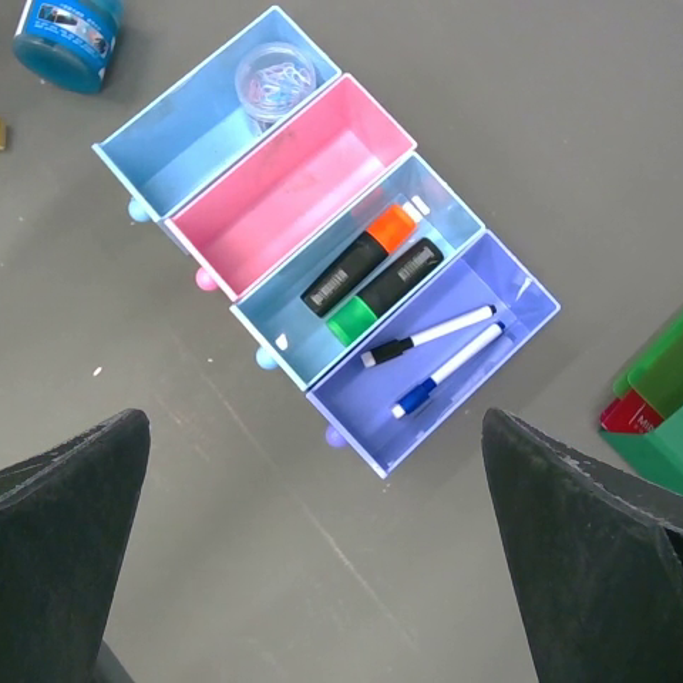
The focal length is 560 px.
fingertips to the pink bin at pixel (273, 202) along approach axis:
29.7 centimetres
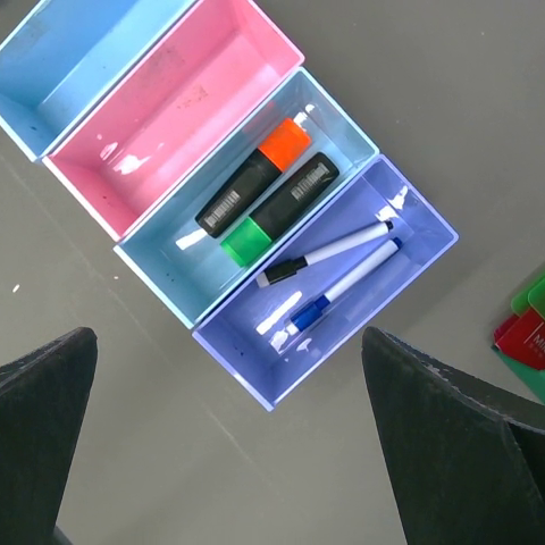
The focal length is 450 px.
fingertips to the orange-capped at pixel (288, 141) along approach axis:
20.9 centimetres
